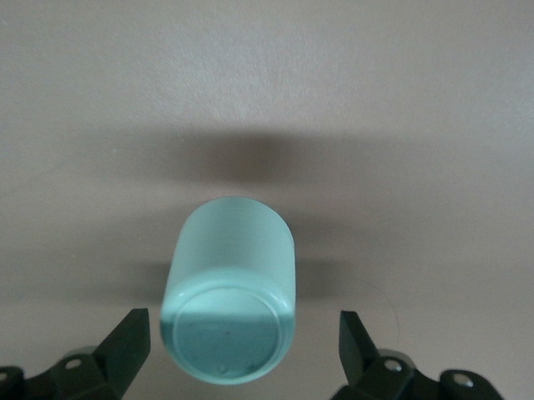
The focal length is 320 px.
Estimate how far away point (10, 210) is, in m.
0.199
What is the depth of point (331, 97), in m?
0.194
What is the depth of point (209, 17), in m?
0.179
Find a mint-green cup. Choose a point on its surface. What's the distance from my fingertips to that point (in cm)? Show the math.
Where the fingertips would meet: at (247, 318), depth ≈ 16.4 cm
Mint-green cup: at (227, 321), depth ≈ 13.2 cm
Forward = object depth − fingertip depth = 13.2 − 16.4 = -3.2 cm
Right of the fingertips ≈ -0.6 cm
Down from the fingertips ≈ -1.0 cm
Straight-line distance = √(forward² + right² + down²) = √((-3.2)² + (-0.6)² + (-1.0)²) = 3.4 cm
